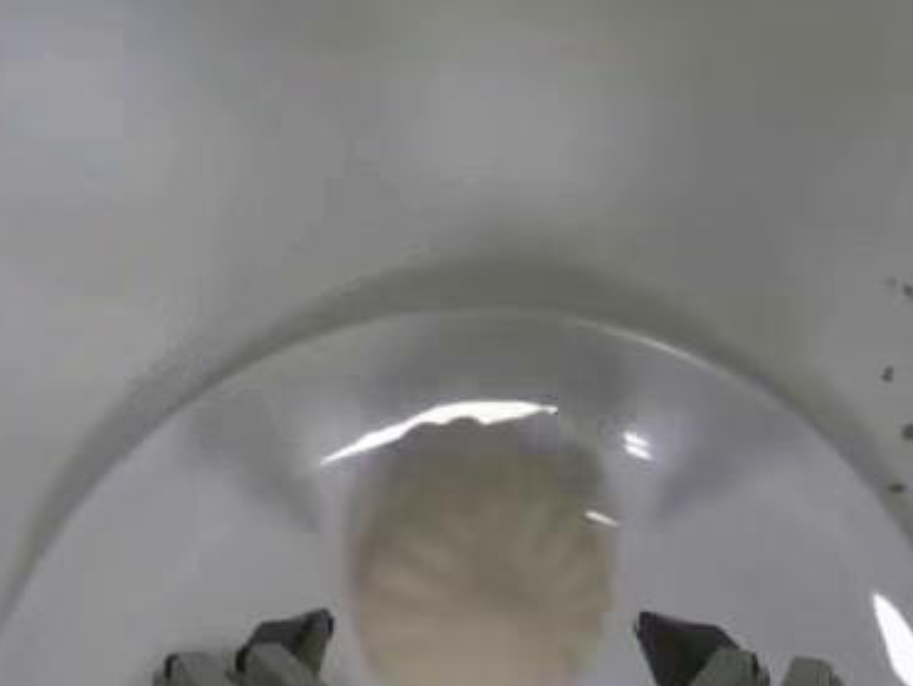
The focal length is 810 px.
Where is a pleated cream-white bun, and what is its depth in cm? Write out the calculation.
Location: (482, 561)
Endpoints: (355, 557), (613, 569)
Span in pixels = √((613 - 355)² + (569 - 557)²) = 258 px
Physical span ≈ 8.3 cm
Distance = focal length · physical span / span in pixels = 810 · 8.3 / 258 = 26.1 cm
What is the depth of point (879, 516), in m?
0.26
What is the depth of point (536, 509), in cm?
25.8
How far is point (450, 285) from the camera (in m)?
0.26
